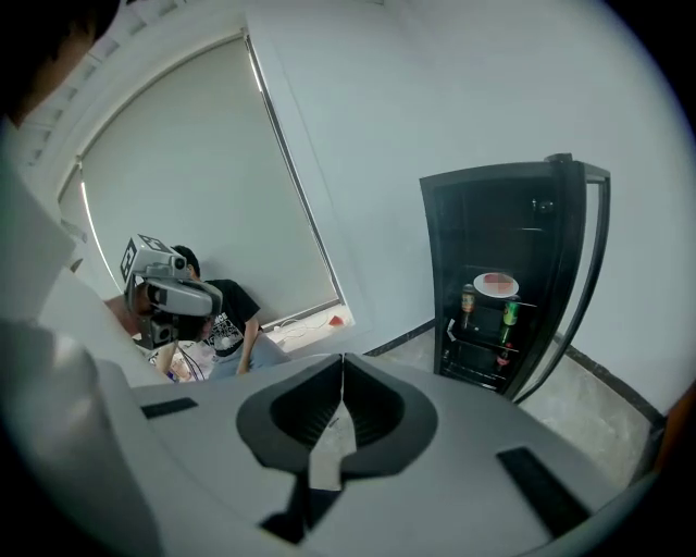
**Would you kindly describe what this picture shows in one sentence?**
A fisheye view from a gripper shows a pale room with a black cabinet holding drinks and a plate on the right, and a person in a dark T-shirt sitting near a large covered window on the left.

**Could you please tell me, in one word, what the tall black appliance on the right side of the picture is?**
Fridge

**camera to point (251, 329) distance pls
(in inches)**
33.8in

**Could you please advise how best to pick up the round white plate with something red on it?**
Grip the rim gently and keep it level.

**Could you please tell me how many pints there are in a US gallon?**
There are eight US pints in one US gallon.

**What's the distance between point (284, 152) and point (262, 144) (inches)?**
5.6in

